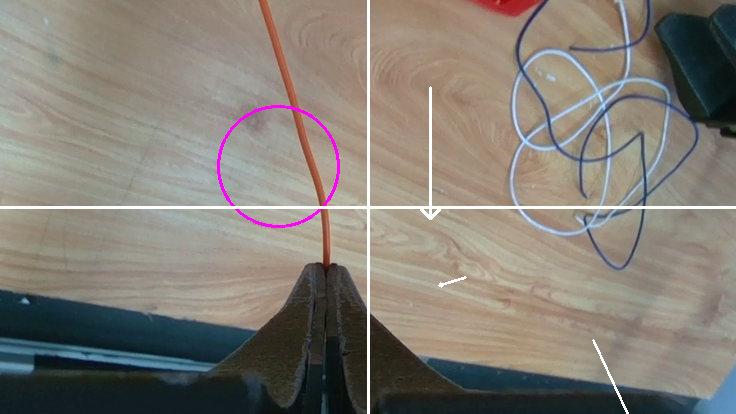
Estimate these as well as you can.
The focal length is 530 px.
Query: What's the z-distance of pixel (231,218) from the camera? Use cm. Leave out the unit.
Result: 27.3
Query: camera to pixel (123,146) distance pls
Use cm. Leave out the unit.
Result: 23.1
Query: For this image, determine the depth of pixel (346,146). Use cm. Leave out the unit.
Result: 29.1
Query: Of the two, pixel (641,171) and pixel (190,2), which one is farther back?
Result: pixel (641,171)
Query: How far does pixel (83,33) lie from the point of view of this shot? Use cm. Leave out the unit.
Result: 20.6
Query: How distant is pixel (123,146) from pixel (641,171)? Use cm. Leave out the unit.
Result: 38.9
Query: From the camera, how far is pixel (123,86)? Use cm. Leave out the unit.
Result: 22.1
